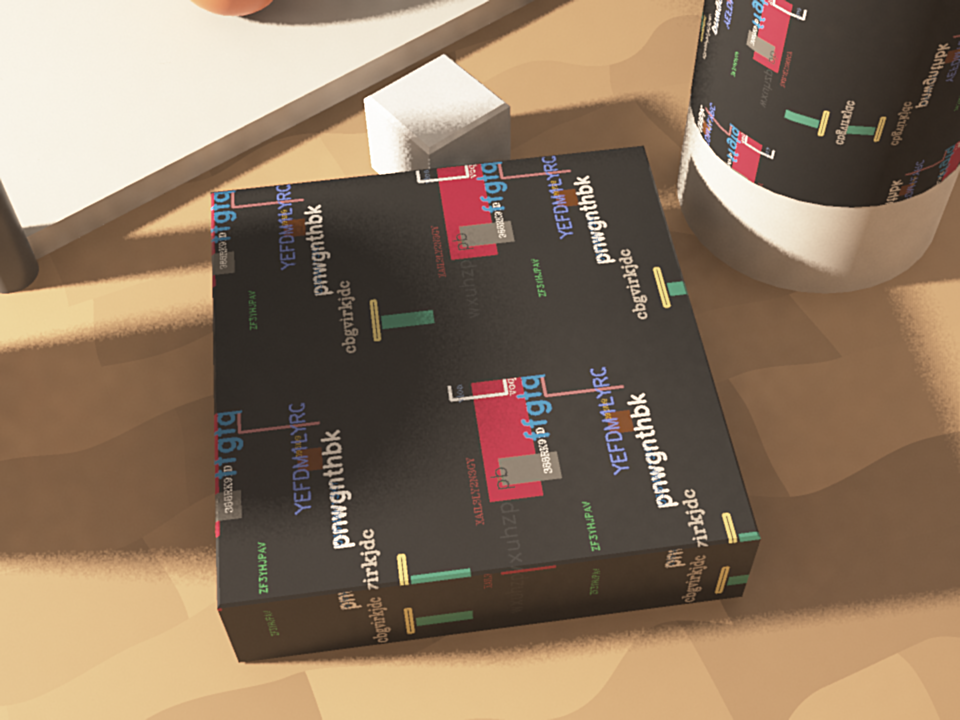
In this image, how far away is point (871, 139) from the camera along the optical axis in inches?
14.35

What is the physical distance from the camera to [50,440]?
390 millimetres

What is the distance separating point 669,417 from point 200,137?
201 millimetres

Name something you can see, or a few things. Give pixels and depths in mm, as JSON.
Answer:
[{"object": "cube", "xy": [436, 121], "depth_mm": 420}]

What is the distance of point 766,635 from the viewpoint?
349 mm

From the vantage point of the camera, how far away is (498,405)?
0.354 meters

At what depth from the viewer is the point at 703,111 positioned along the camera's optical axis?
399mm

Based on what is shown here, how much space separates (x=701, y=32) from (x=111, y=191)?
0.199 m

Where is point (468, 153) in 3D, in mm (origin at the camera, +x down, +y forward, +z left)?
(-68, 427, 4)

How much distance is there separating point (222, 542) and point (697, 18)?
0.944 ft

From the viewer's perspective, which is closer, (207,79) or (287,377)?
(287,377)

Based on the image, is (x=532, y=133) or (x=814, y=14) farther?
(x=532, y=133)

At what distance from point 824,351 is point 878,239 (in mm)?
38

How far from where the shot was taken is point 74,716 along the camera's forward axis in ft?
1.112

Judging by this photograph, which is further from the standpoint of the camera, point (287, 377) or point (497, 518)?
point (287, 377)

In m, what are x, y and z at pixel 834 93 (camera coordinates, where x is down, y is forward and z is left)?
(-0.072, 0.354, -0.096)

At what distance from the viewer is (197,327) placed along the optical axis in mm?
415

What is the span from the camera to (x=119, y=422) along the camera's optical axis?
394mm
